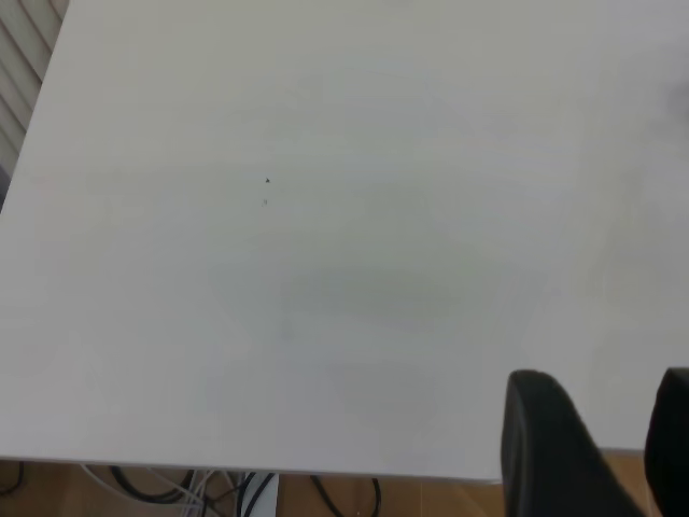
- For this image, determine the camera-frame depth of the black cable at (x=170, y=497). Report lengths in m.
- From where the picture was taken, the black cable at (x=170, y=497) is about 1.408 meters away.
